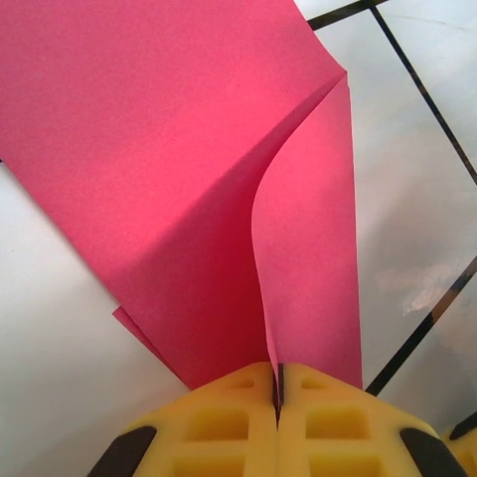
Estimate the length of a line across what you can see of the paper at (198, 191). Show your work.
True span ≈ 8.5 cm
Opposite edges: (29, 193), (352, 191)
Apparent span = √((352 − 29)² + (193 − 191)²) = 323 px
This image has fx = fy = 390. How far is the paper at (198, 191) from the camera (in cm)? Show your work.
Depth = focal length × true span ÷ apparent span = 390 × 8.5 ÷ 323 = 10.3 cm
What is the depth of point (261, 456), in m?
0.06
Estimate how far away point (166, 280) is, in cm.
9.1
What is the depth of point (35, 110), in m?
0.09
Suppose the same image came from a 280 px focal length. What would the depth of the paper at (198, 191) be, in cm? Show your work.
Depth = focal length × true span ÷ apparent span = 280 × 8.5 ÷ 323 = 7.4 cm
